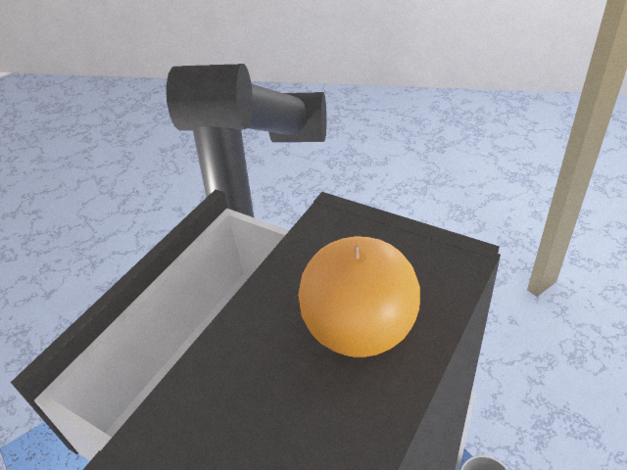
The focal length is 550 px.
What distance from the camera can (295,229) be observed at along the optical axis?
0.495 m

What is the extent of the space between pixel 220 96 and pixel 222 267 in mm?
255

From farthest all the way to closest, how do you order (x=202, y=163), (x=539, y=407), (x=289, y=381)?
(x=539, y=407)
(x=202, y=163)
(x=289, y=381)

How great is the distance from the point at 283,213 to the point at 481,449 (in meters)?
1.464

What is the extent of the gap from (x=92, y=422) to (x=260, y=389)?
0.204 m

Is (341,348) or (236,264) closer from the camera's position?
(341,348)

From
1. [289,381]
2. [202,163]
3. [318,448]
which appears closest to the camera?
[318,448]

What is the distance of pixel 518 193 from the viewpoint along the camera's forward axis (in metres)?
2.788

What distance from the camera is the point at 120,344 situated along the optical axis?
0.492 metres

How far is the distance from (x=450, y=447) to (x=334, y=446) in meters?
0.284

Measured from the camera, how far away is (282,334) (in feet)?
1.356

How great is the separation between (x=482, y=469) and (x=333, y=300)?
754 millimetres

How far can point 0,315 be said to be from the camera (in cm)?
249.6

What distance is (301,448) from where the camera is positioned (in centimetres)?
34.8

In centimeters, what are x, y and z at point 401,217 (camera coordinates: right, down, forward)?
(7.8, -1.5, 49.3)

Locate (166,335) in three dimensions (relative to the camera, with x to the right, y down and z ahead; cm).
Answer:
(-14.6, 10.0, 54.8)

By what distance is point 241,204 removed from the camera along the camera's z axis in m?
0.841

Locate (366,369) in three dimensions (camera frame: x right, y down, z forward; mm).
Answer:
(37, 94, 385)

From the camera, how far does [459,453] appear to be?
91.6 centimetres

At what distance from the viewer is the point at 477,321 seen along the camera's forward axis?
17.88 inches

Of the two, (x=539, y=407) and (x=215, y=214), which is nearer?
(x=215, y=214)

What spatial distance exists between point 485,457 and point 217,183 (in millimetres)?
625
